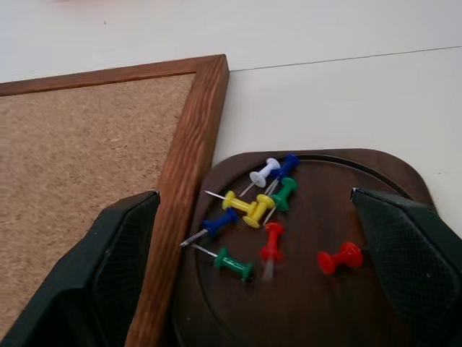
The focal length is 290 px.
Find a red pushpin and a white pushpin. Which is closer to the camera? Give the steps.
Red pushpin: at (350, 256), depth ≈ 9.9 cm
White pushpin: at (257, 176), depth ≈ 13.0 cm
Compare the depths: 9.9 < 13.0
Closer to the camera: red pushpin
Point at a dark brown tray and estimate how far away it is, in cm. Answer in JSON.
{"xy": [308, 307], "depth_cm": 9.5}
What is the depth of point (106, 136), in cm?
17.4
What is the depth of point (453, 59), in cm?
18.0
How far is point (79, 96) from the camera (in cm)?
21.5
